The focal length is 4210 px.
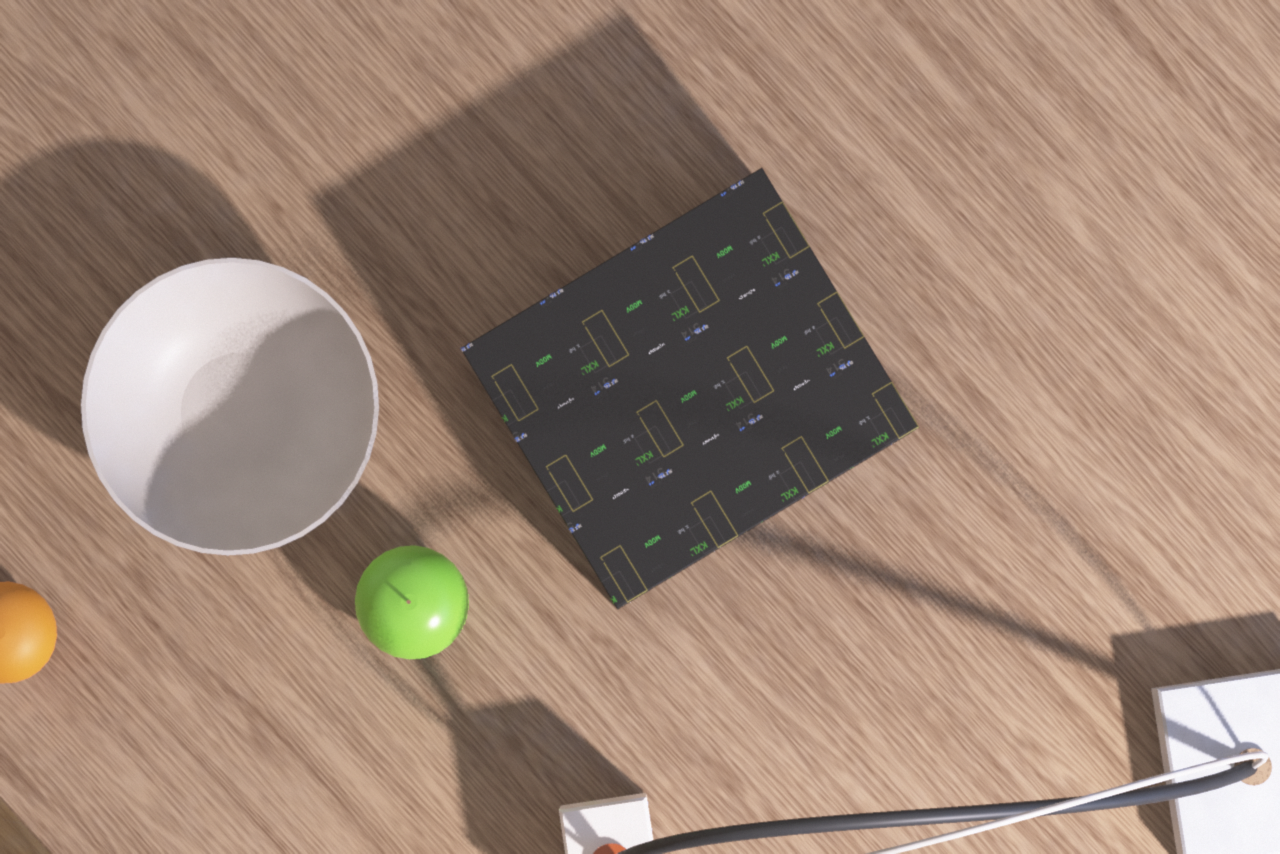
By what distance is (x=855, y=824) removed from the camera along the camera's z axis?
258.5 cm

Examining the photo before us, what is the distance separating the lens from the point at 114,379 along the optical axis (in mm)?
2769

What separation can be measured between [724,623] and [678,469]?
0.14 meters

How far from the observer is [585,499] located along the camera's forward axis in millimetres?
2713

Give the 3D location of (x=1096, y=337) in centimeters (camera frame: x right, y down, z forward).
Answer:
(30.4, -6.0, 280.8)

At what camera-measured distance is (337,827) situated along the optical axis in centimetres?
279.3

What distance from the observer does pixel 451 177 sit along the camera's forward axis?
281.3 centimetres

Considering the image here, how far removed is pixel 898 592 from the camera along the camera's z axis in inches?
110.22

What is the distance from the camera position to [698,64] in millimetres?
2816

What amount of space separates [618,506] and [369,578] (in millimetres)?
172

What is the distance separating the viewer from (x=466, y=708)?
2.80 m

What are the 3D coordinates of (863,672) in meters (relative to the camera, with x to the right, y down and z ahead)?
(0.148, 0.163, 2.797)

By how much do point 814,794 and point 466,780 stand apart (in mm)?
231

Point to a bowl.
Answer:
(230, 406)

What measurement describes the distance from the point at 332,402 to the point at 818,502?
12.97 inches
